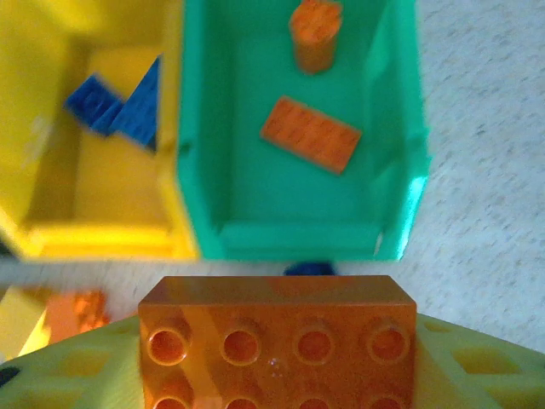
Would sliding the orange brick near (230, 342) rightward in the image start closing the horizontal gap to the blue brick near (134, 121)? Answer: no
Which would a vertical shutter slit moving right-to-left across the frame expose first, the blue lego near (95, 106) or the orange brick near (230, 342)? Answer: the orange brick
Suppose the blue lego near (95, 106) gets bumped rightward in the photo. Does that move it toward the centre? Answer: yes
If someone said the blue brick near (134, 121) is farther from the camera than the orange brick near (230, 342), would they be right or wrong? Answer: right
